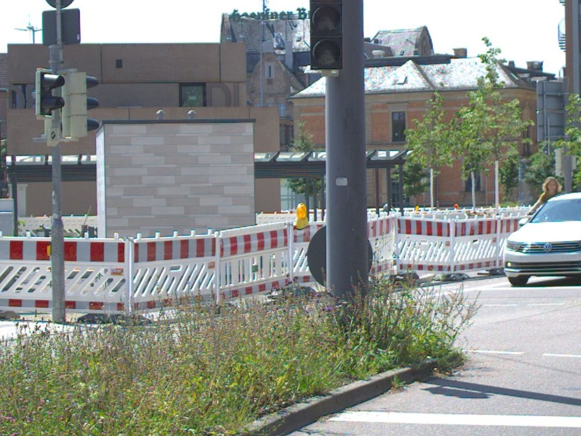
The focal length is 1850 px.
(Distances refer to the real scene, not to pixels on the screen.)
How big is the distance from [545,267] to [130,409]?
1987 centimetres

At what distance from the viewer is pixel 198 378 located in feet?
36.1

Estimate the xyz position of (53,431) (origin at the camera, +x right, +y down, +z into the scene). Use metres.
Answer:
(-1.11, 0.99, 8.67)

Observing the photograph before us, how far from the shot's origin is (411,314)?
1508 centimetres

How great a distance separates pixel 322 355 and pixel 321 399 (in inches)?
11.6

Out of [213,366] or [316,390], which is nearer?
[213,366]

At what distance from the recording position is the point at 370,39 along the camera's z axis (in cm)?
1514

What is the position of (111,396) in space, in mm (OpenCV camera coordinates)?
(-977, 969, 10112)

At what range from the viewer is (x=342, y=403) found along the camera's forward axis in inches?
484

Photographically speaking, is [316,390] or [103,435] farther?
[316,390]

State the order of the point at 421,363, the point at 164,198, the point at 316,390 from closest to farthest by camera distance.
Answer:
the point at 316,390
the point at 421,363
the point at 164,198

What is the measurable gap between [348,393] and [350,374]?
29 cm

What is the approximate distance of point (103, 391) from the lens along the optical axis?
10.1 metres

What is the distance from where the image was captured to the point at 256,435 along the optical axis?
34.8 feet

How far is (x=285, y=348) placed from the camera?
12611 mm

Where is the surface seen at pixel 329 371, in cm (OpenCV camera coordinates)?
(26, 103, 1249)

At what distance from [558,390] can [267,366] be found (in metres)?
3.17

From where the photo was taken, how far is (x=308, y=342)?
12448 millimetres

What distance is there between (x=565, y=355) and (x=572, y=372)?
61.9 inches

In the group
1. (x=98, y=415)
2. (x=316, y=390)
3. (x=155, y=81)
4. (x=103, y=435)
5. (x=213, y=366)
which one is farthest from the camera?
(x=155, y=81)

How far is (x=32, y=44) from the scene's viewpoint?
232 ft

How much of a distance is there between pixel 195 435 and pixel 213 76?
62193 millimetres

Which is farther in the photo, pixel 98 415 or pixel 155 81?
pixel 155 81
